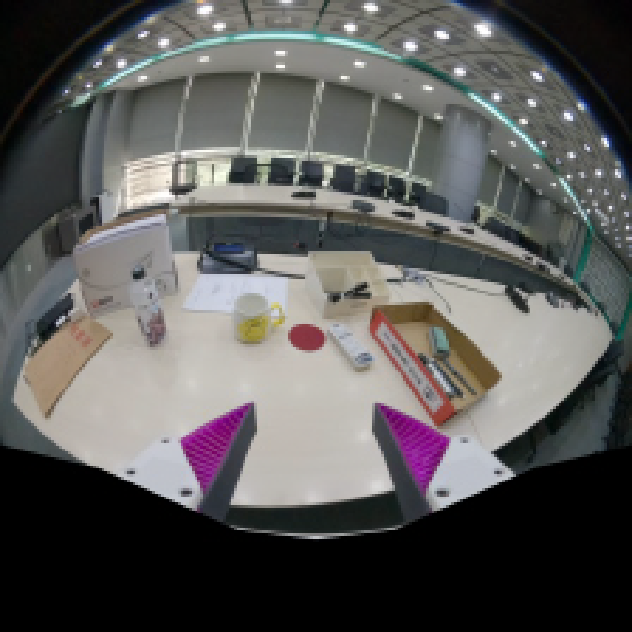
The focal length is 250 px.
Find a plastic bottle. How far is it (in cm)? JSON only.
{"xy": [142, 292], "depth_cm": 40.2}
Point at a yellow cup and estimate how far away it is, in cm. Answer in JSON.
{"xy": [252, 320], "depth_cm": 51.0}
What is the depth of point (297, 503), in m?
0.291
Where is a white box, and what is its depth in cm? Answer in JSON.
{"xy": [325, 272], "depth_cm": 72.4}
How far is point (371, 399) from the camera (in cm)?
47.8
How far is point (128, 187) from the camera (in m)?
3.479
